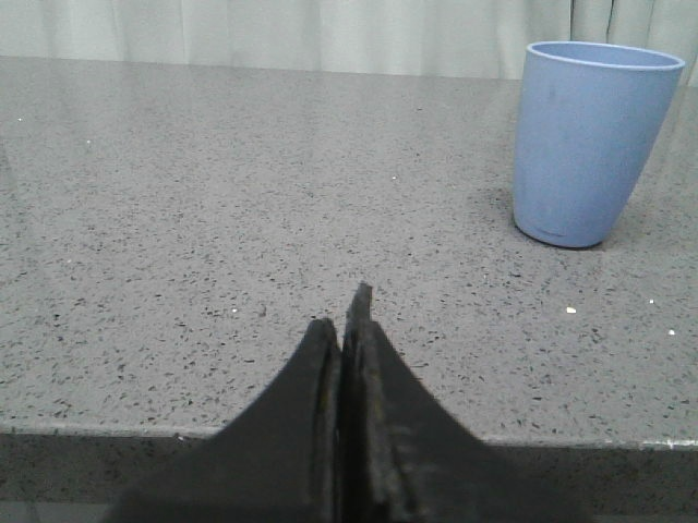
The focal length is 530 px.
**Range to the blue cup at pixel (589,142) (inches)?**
10.9

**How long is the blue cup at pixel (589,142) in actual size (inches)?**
4.7

